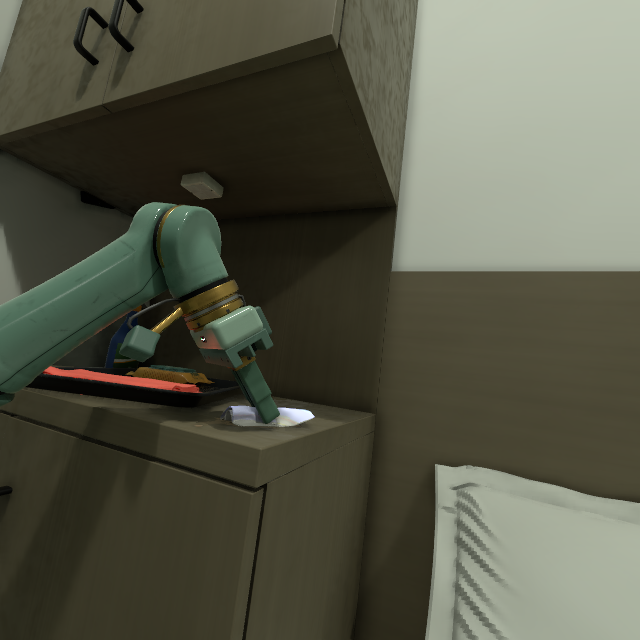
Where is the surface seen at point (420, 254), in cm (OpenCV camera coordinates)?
(21.0, -13.7, 69.5)

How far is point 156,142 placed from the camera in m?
0.61

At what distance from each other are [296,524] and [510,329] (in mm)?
480

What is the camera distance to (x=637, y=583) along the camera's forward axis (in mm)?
385

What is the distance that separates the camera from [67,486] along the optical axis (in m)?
0.35

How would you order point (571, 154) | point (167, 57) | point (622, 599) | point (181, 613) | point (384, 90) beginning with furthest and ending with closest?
1. point (571, 154)
2. point (384, 90)
3. point (167, 57)
4. point (622, 599)
5. point (181, 613)

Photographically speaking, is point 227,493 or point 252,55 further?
point 252,55

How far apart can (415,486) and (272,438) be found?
0.40m

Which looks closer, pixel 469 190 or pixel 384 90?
pixel 384 90

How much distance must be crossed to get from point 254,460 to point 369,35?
578mm

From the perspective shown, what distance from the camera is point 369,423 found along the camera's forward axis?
612 mm

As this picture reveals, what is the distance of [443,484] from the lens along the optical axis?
1.843 ft

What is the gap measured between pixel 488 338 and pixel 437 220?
10.41 inches

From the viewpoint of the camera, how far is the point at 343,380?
693 mm

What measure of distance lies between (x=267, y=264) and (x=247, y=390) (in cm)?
50.3

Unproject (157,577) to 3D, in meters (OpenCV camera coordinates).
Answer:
(-0.142, 0.225, 0.292)

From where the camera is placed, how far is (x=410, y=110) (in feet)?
2.52

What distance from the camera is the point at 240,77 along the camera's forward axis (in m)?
0.45

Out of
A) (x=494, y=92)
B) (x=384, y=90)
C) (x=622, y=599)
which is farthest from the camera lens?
(x=494, y=92)

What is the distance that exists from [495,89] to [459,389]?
62.8 cm

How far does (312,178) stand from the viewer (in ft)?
2.16

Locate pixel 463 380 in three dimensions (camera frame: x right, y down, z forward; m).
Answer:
(0.261, 0.110, 0.607)
